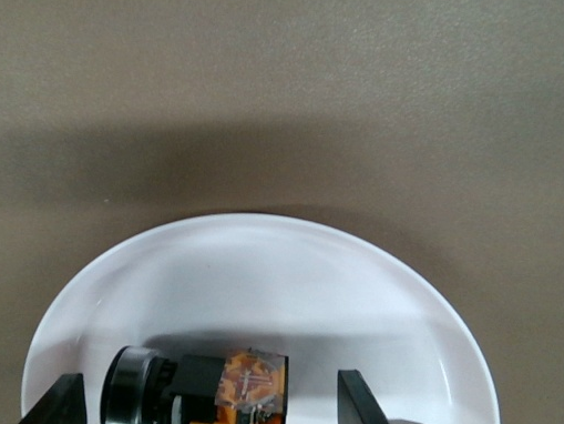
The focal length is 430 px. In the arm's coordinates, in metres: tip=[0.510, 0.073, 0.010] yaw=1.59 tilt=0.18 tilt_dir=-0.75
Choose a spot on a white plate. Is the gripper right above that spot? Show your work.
White plate: at (297, 288)
Going straight down, the gripper lands at: (211, 378)
Gap right in the image: about 0.032 m
Gap up in the image: about 0.035 m
Image right, in the arm's axes = (cos(yaw), sin(yaw)) = (cos(1.59), sin(1.59)) = (-0.019, 1.000)
Image up, in the arm's axes = (-sin(yaw), cos(yaw)) = (-1.000, -0.019)
Move = gap right * image right + gap up * image up = 0.032 * (-0.019, 1.000) + 0.035 * (-1.000, -0.019) = (-0.036, 0.031) m
Goal = tip + move = (0.510, 0.073) + (-0.036, 0.031) = (0.474, 0.104) m
Distance to move = sqrt((-0.036)^2 + 0.031^2) = 0.048 m
Lined up (within 0.02 m)? 0.048 >= 0.02, so no
